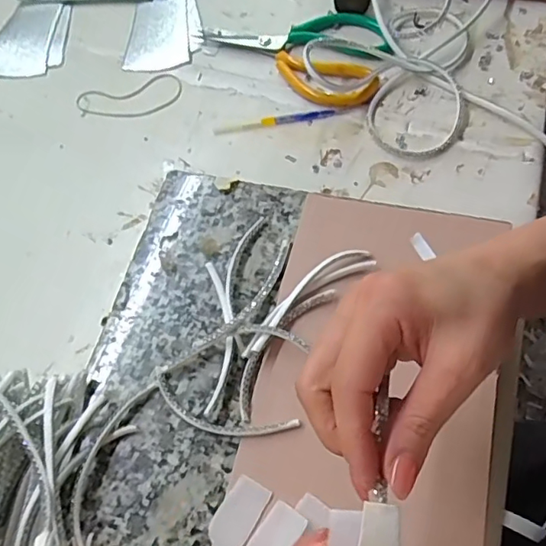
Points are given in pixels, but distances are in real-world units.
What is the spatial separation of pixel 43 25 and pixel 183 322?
1.308 feet

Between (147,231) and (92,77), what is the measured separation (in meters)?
0.212

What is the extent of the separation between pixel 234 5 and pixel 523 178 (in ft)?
1.148

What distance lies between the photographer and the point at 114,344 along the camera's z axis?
1.282 feet

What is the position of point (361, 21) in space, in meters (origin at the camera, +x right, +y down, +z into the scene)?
(0.090, -0.251, 0.547)

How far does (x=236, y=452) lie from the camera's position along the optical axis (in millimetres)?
346

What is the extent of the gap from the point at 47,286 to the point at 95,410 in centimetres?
13.7

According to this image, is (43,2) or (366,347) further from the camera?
(43,2)

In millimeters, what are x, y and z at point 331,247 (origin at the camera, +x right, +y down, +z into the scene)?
(44, -18, 404)

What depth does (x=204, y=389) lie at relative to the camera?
0.368 meters

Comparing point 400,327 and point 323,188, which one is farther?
point 323,188

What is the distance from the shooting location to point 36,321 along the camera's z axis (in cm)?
43.7

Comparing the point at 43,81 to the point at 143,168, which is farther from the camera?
the point at 43,81

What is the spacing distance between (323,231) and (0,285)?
0.266m

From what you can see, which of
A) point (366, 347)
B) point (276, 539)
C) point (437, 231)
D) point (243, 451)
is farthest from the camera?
point (437, 231)

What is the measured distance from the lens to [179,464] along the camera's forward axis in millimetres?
346

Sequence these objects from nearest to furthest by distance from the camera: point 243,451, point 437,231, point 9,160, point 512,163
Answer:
point 243,451
point 437,231
point 512,163
point 9,160

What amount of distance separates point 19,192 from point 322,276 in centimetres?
28.9

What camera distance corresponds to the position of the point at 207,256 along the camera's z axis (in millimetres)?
416

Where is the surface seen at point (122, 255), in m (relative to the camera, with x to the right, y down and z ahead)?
(-0.124, -0.013, 0.456)

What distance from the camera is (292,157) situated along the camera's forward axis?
48.2 cm

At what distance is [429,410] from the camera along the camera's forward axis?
220mm

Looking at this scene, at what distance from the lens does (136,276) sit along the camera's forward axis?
41.5 centimetres
